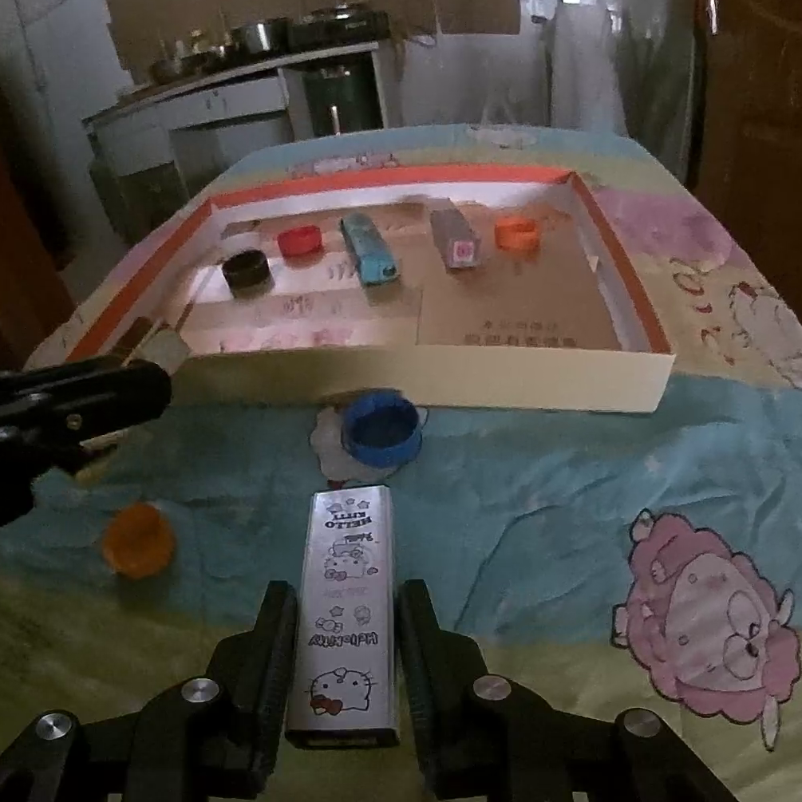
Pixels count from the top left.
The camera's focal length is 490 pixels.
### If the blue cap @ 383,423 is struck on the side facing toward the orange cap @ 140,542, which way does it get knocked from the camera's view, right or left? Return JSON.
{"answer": "right"}

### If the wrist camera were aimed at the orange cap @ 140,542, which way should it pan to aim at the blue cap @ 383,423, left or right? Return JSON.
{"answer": "right"}

